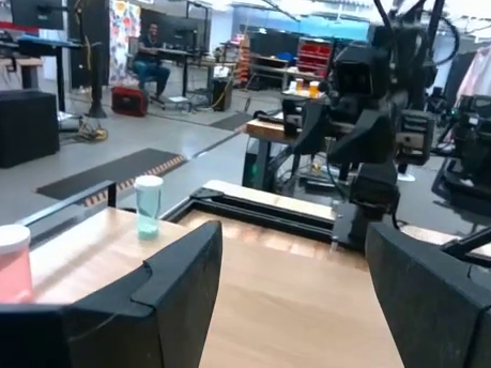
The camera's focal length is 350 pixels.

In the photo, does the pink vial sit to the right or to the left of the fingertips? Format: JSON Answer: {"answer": "left"}
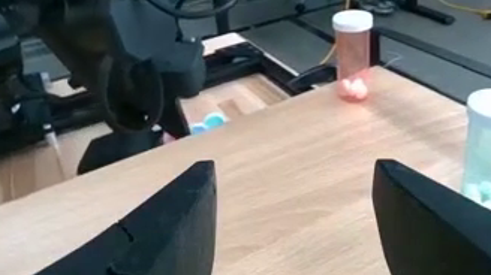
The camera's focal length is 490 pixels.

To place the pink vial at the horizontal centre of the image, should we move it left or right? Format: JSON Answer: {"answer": "left"}
